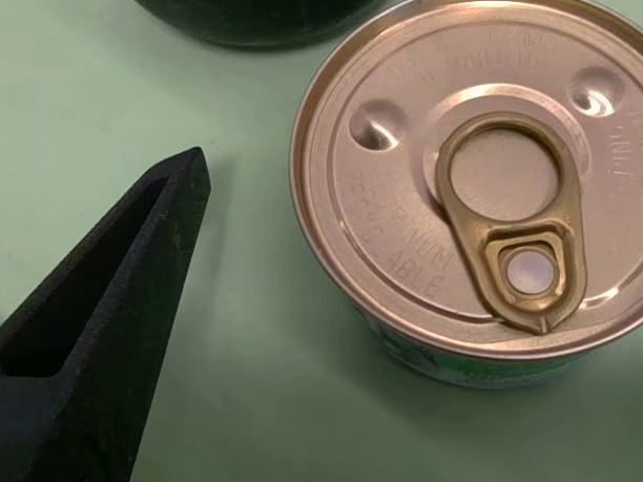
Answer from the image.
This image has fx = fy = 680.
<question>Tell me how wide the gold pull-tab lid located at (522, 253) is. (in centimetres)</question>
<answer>2.0 cm.</answer>
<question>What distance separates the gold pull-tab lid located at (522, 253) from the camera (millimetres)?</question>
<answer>100 mm.</answer>
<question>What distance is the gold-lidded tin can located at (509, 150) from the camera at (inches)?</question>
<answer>4.3 in.</answer>
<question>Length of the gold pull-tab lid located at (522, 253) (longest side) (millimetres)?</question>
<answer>35 mm.</answer>
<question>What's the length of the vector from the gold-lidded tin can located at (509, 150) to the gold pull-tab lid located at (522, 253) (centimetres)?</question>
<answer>1.8 cm.</answer>
